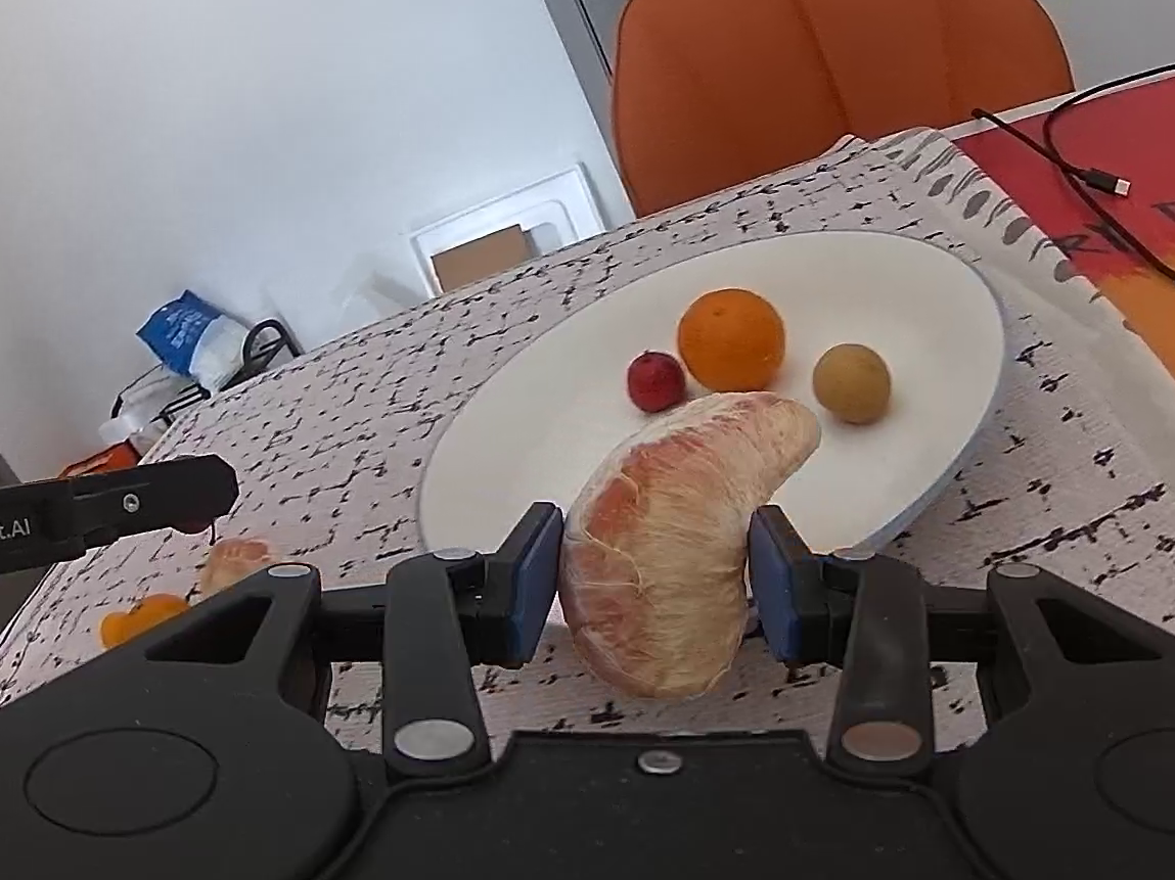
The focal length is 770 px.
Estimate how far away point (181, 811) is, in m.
0.040
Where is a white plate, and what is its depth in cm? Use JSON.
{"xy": [527, 440], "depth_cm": 28.9}
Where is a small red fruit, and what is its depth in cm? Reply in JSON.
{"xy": [658, 384], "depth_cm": 29.4}
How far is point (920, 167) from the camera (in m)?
0.407
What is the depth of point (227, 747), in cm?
4.9
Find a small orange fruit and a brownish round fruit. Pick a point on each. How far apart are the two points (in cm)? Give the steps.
Small orange fruit: pixel (731, 333), depth ~ 27.0 cm
Brownish round fruit: pixel (851, 375), depth ~ 23.8 cm
Offset in the image plane ~ 3.8 cm
Depth offset = 27.0 - 23.8 = 3.2 cm
Straight-line distance = sqrt(offset in the image plane**2 + depth offset**2) = sqrt(3.8**2 + 3.2**2) = 5.0 cm
